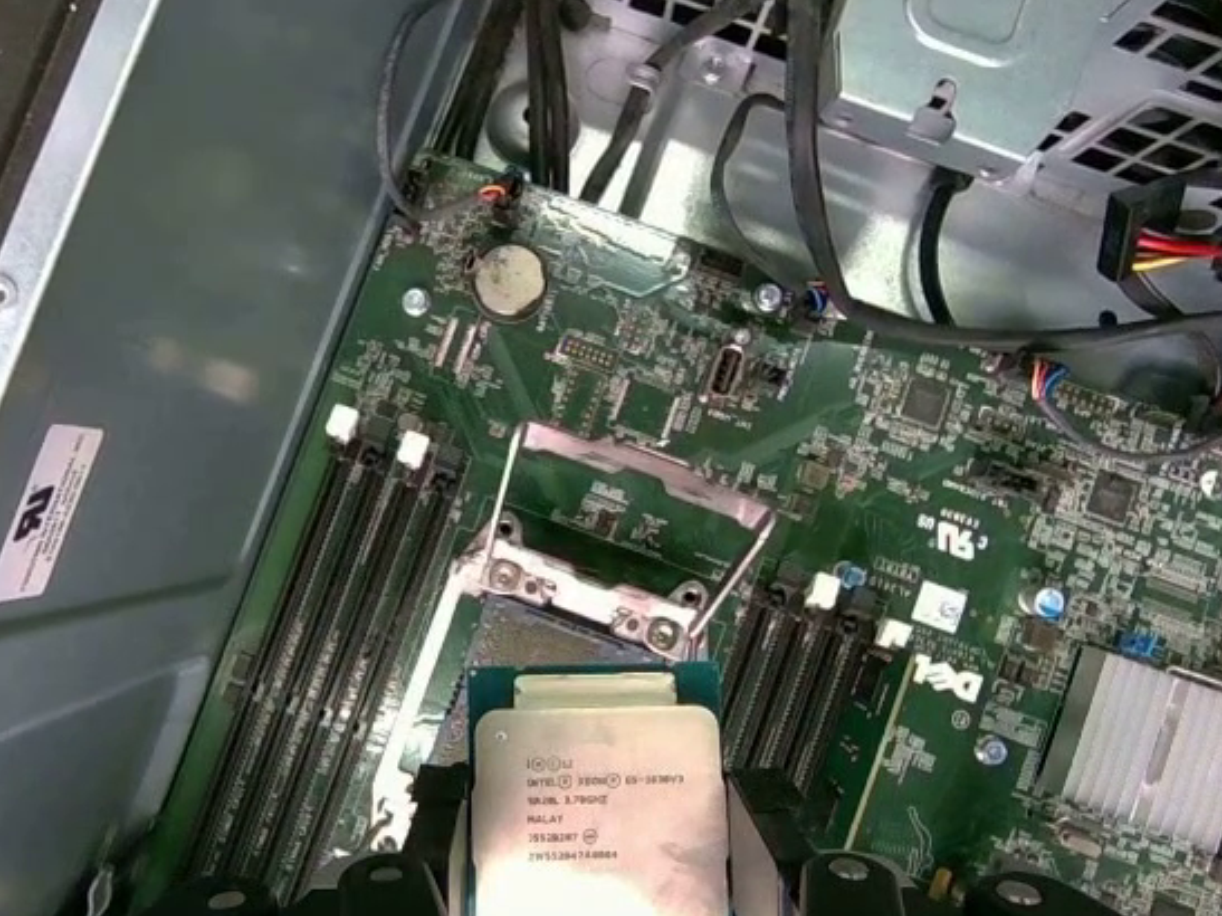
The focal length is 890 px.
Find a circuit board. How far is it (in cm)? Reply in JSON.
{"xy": [914, 481], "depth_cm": 24.9}
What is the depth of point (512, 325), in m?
0.254
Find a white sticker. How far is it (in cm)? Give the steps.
Position in the image: (36, 537)
Edges: (11, 600), (78, 427)
Apparent size = √((78 - 11)² + (600 - 427)²) = 186 px
Real size ≈ 3.0 cm
Distance from the camera = focal length × real size / apparent size = 890 × 3.0 / 186 = 14.4 cm
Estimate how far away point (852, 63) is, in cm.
17.2
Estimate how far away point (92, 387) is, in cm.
14.2
